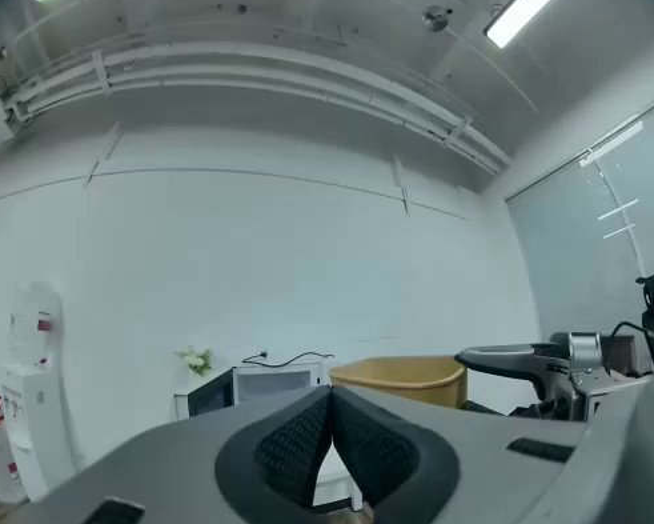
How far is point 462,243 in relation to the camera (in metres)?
1.839

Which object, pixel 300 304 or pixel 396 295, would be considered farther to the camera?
pixel 396 295

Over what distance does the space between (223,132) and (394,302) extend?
6.557ft

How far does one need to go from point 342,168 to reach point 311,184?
383mm

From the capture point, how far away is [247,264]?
1190 millimetres

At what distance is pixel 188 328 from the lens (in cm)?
97.0

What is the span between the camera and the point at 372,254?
4.792 feet

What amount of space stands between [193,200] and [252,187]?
0.419 metres

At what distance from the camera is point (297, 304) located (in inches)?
46.60

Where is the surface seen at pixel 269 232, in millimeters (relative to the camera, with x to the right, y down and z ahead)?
(-376, -195, 1305)

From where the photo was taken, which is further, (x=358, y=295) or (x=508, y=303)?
(x=508, y=303)

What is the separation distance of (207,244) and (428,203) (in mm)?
1965

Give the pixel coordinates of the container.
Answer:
(402, 379)

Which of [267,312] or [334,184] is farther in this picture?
[334,184]

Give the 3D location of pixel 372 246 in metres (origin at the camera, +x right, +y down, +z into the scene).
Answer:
(0.338, -0.123, 1.485)

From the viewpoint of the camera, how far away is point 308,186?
152.9 cm

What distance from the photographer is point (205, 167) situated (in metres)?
1.357

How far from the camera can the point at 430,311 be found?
56.11 inches
